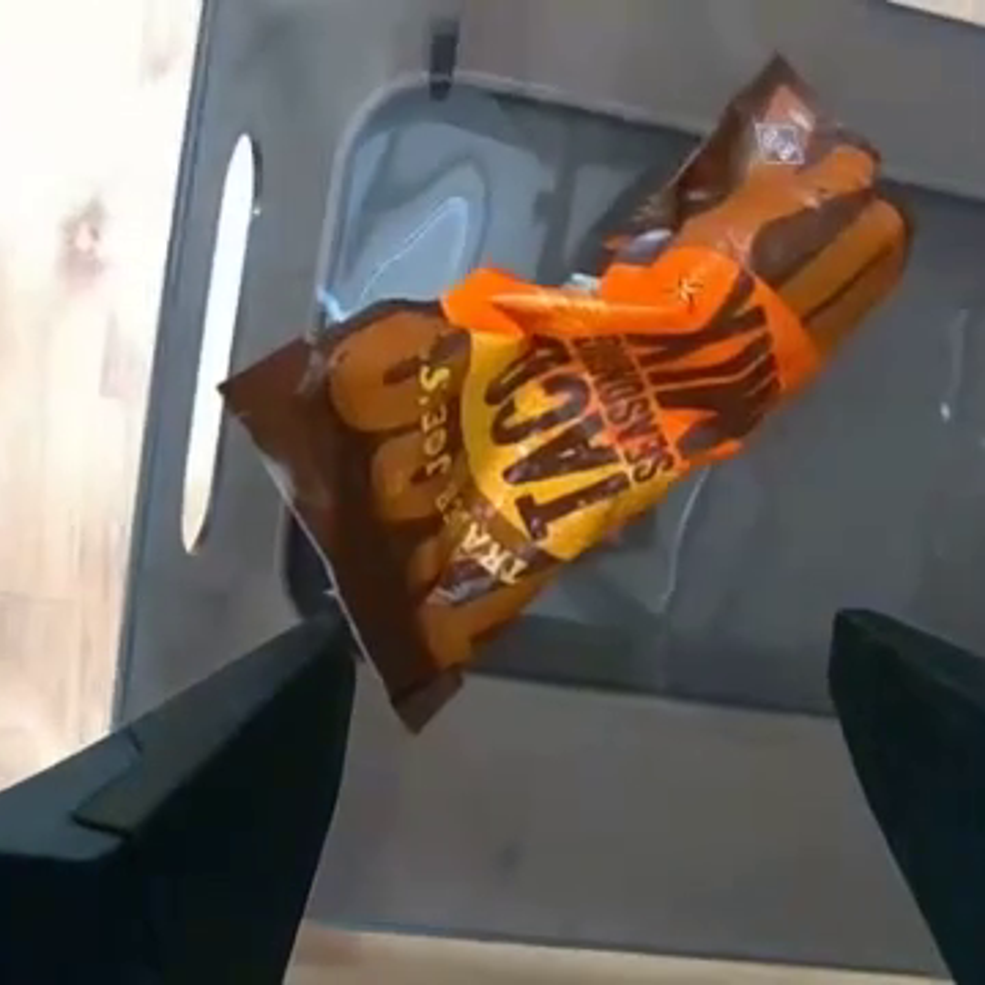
Q: Along the approach direction, how far is the brown-orange sachet @ column 573, row 436 past the fingertips (metres)?
A: ~0.043 metres
Q: Is the gripper pointing at the brown-orange sachet @ column 573, row 436 tightly enough, meaning within 0.04 metres? Answer yes or no.
A: yes
